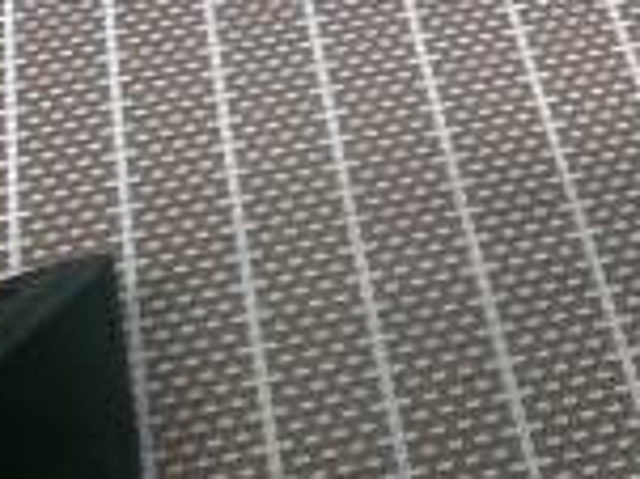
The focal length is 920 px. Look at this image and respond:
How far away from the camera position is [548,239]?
0.102 meters

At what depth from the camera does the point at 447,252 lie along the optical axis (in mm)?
103

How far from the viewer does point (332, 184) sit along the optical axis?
11.0cm

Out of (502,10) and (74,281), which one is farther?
(502,10)

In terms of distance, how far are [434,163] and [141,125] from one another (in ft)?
0.118

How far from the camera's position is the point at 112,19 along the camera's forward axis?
0.416 feet

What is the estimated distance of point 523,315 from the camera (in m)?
0.098

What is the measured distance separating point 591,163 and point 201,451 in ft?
0.177

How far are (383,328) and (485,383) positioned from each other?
0.013 m

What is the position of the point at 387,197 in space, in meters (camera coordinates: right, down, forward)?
(0.008, -0.005, 0.107)

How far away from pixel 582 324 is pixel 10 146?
2.81 inches

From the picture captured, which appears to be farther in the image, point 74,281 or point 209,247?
point 209,247

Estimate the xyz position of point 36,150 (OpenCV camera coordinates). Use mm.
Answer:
(-33, -11, 119)

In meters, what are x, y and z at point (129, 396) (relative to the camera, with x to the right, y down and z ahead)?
(-0.019, 0.016, 0.098)

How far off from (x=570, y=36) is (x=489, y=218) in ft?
0.093

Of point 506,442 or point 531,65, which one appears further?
point 531,65

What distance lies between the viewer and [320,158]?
11.1 cm

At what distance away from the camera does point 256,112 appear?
0.116 meters

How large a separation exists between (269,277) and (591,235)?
0.036 metres

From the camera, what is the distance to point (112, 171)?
4.54 inches

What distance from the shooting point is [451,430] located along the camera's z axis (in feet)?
0.307
